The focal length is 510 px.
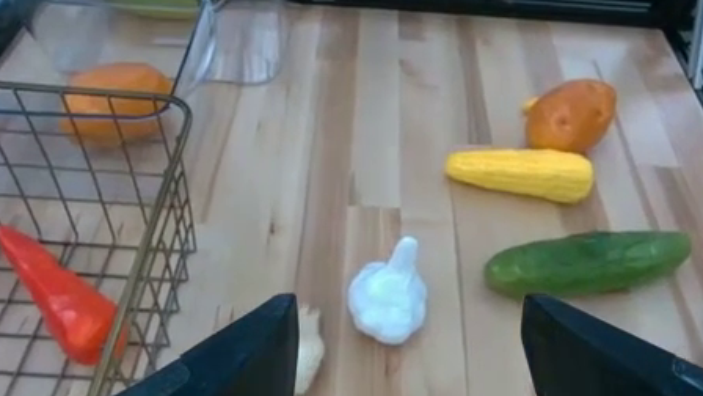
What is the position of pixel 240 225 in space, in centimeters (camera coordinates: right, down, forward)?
(-8.9, 2.3, 41.1)

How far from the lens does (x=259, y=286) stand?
1.231ft

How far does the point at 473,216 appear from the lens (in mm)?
424

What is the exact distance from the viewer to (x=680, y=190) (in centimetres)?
45.2

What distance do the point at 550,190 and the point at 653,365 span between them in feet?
1.228

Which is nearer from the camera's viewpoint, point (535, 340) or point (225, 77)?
point (535, 340)

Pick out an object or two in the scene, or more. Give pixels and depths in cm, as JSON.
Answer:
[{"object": "garlics", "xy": [388, 297], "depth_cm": 32.9}]

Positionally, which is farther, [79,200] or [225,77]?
[225,77]

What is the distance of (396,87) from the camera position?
526 millimetres

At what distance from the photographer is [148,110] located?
43.5 cm

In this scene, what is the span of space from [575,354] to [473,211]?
0.352 m

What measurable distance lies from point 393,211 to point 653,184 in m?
0.243

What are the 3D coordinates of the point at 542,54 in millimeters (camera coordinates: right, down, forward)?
(214, -161, 575)

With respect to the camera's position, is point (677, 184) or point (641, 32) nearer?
point (677, 184)

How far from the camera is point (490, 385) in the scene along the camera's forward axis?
0.333 meters

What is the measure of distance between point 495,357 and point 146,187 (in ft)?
1.013

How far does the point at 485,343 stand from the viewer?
35.2 centimetres

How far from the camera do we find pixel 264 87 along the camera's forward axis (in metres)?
0.518
